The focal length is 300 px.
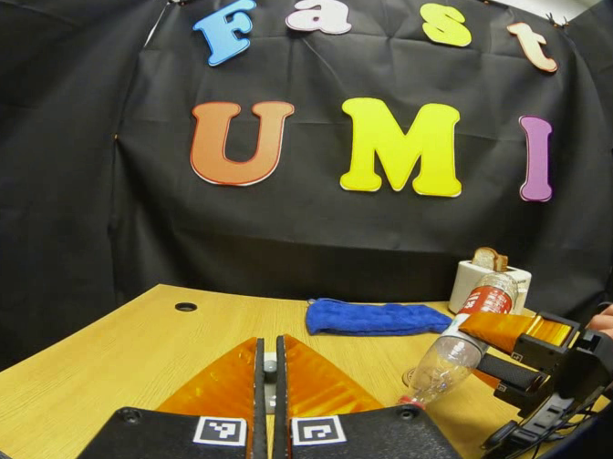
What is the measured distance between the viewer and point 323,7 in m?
0.730

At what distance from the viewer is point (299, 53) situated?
2.516ft

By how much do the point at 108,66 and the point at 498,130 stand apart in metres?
1.261

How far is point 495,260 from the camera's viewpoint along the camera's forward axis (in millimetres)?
615

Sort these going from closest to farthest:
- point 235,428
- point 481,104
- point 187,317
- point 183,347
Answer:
point 235,428 < point 183,347 < point 187,317 < point 481,104

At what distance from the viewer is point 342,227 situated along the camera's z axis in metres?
0.766

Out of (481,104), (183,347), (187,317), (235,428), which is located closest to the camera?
(235,428)

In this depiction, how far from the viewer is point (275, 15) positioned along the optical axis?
0.754 metres

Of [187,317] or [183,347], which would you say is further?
[187,317]

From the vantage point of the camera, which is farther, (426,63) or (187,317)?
(426,63)

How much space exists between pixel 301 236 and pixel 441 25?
0.962m

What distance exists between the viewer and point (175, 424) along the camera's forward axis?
0.203ft

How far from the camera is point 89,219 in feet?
2.217

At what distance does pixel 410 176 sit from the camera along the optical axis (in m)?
0.756

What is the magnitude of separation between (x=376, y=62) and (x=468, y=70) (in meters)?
0.322

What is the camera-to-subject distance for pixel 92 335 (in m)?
0.389

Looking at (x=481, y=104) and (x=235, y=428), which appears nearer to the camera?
(x=235, y=428)

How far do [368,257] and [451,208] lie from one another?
0.922 ft

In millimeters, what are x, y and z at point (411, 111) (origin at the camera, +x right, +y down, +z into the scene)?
(314, -381, 742)

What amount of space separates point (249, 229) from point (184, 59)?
0.716 meters

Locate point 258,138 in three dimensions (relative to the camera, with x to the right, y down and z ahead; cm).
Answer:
(-13.2, -29.2, 78.0)

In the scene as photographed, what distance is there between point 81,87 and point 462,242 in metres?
1.231

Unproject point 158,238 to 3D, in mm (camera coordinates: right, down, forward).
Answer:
(-445, 33, 798)
